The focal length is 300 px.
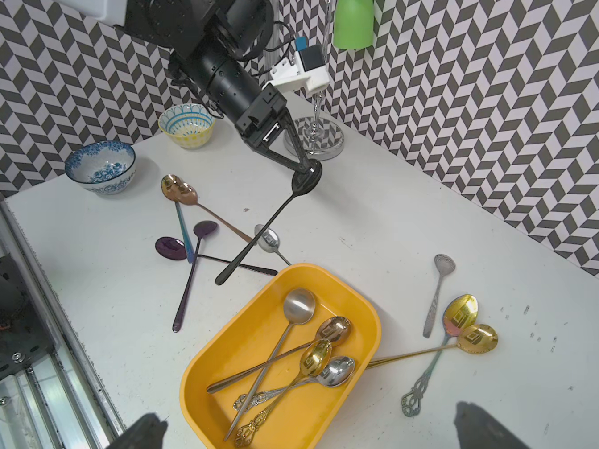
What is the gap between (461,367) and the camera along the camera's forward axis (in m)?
0.431

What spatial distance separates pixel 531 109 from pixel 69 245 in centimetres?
80.4

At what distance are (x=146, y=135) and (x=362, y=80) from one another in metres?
0.556

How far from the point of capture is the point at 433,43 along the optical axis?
579 millimetres

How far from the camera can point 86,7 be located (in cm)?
27.2

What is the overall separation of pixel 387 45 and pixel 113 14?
1.726 feet

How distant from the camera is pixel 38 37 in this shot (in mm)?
557

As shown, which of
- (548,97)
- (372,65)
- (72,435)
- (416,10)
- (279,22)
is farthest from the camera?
(279,22)

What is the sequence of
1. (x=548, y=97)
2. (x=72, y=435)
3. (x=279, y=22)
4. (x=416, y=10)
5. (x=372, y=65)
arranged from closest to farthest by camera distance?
(x=72, y=435) → (x=548, y=97) → (x=416, y=10) → (x=372, y=65) → (x=279, y=22)

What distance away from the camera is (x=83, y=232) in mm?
523

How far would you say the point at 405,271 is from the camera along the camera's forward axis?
1.739ft

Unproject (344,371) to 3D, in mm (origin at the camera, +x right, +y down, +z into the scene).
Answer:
(60, 184, 384)

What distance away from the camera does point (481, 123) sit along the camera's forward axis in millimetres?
578

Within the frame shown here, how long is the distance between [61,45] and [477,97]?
77.7 cm

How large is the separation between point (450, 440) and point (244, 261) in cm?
37.5

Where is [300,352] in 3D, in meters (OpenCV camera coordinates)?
(0.002, 0.173, 0.416)

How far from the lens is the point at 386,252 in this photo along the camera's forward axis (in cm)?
55.4

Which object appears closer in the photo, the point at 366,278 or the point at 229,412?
the point at 229,412

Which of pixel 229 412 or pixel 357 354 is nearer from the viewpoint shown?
pixel 229 412

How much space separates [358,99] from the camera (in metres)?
0.750

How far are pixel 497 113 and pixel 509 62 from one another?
2.91 inches

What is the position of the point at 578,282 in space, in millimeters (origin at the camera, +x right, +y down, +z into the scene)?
(513, 101, 555)

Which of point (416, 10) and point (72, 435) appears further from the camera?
point (416, 10)
